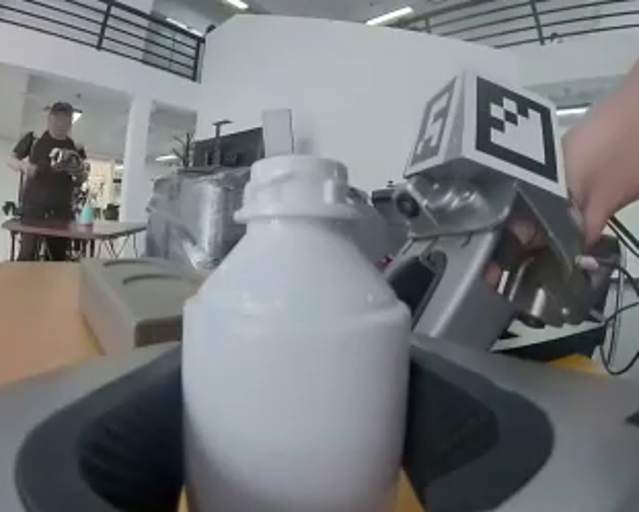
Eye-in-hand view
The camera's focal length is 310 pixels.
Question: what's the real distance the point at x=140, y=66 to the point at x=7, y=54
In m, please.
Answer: About 2.24 meters.

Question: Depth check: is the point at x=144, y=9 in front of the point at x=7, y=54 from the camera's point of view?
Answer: No.

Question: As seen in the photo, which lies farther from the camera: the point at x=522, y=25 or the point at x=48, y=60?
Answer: The point at x=522, y=25.

